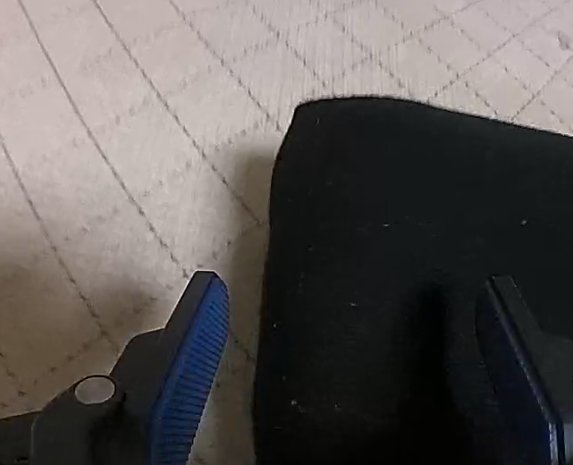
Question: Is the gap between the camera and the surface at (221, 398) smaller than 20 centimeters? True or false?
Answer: true

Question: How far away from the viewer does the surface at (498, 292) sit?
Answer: 11.2 centimeters

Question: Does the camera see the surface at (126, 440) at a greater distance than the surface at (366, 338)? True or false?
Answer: false

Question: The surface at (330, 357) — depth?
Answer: 14.5 centimeters

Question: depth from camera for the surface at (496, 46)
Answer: 28.6 centimeters

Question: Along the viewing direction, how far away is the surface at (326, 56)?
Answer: 25.1 centimeters

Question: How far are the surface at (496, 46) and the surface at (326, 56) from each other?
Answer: 11.0 centimeters

